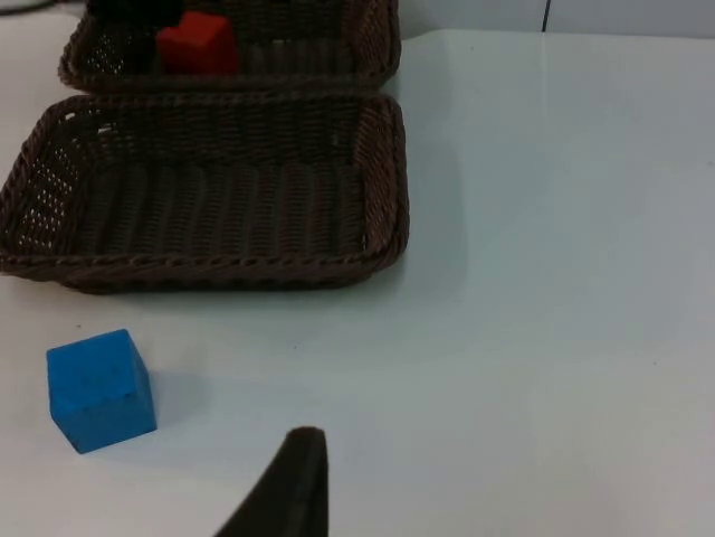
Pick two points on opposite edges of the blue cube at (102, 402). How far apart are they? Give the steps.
Real size ≈ 6.8 cm
Edges: (84, 340), (114, 443)
Size in pixels = √((114 − 84)² + (443 − 340)²) = 107 px
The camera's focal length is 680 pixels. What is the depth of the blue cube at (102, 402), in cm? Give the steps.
Depth = focal length × real size / size in pixels = 680 × 6.8 / 107 = 43.2 cm
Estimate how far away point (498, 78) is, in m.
0.677
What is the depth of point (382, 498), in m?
0.406
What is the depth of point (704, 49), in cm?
69.6
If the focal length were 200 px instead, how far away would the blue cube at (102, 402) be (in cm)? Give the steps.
Depth = focal length × real size / size in pixels = 200 × 6.8 / 107 = 12.7 cm
